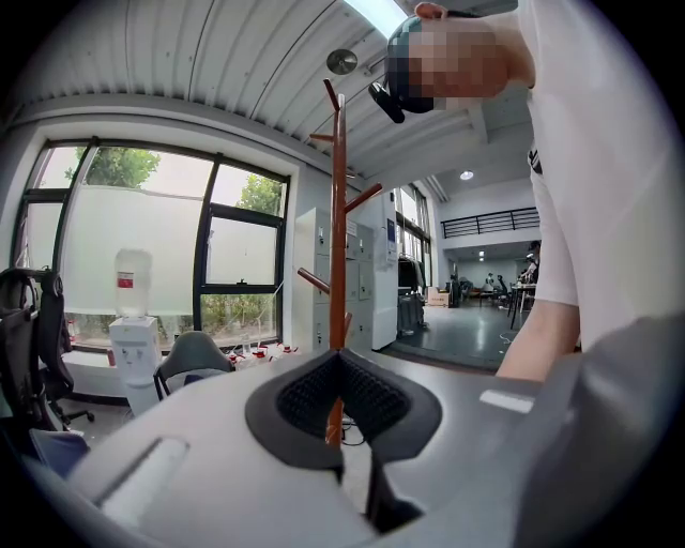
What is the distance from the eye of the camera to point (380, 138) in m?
1.697

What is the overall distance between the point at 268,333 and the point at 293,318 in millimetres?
560

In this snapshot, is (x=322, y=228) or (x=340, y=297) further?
(x=322, y=228)

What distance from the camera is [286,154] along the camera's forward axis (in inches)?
67.16

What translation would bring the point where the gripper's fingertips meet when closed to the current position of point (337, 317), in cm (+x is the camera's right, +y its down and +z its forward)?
(-1.2, 3.6, 20.0)

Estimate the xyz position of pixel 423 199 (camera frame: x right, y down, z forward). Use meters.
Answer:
(3.683, -3.182, 6.311)

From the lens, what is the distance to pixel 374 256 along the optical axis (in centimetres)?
204.0

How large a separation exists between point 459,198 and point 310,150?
24.946ft

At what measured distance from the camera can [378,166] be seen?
2.290 metres

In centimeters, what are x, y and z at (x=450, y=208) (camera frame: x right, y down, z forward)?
(525.4, -303.0, 653.2)

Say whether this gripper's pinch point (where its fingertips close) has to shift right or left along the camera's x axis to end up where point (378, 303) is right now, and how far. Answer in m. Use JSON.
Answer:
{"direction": "right", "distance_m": 0.502}

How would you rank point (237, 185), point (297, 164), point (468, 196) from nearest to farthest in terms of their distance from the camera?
point (237, 185)
point (297, 164)
point (468, 196)

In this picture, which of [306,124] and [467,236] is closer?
[306,124]

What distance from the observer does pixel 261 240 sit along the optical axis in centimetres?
181.8

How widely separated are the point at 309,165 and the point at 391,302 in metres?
2.264

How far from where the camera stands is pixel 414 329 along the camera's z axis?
9.353 ft

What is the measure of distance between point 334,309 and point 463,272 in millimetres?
8413

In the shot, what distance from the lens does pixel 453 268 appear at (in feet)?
21.592

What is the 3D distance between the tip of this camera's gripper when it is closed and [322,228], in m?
1.468

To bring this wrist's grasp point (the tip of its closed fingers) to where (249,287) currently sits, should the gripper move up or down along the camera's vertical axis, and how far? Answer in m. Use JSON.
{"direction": "down", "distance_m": 0.128}

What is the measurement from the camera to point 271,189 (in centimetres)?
193.9

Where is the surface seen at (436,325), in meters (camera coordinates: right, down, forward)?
(1.987, 1.120, 2.949)

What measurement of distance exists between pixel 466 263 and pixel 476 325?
506.3 cm

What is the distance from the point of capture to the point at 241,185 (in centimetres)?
165.8

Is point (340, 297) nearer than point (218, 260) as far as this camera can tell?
Yes

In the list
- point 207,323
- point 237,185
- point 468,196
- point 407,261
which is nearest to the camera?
point 207,323

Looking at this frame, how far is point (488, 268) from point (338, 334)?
27.584 feet
